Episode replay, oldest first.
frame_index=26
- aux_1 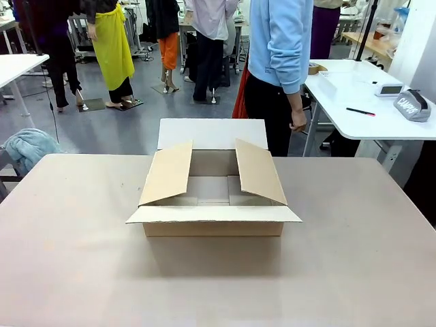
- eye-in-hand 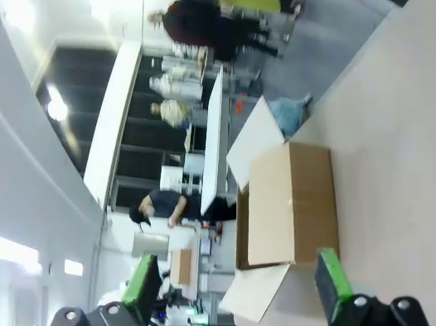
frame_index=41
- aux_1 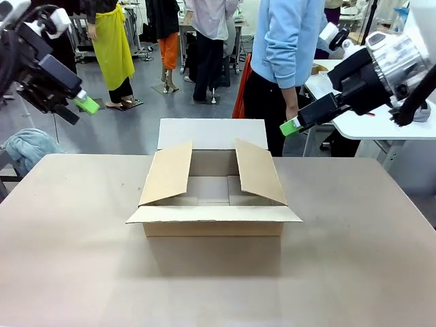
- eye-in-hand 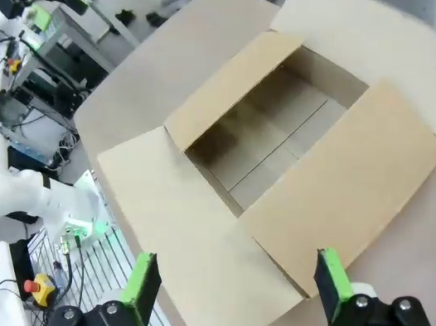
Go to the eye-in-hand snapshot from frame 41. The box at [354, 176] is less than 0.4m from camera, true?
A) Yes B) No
A
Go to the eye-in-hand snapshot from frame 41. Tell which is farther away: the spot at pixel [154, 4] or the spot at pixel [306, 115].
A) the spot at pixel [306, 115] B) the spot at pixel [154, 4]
B
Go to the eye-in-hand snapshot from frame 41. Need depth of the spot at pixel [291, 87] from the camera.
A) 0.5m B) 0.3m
A
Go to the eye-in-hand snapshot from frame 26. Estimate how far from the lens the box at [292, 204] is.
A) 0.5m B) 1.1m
A
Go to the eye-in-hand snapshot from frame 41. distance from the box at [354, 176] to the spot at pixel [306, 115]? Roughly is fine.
0.2m
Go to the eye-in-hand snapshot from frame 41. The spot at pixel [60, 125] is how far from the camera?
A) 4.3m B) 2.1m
B
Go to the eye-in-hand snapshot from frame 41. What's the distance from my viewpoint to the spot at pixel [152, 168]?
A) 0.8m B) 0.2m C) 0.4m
C
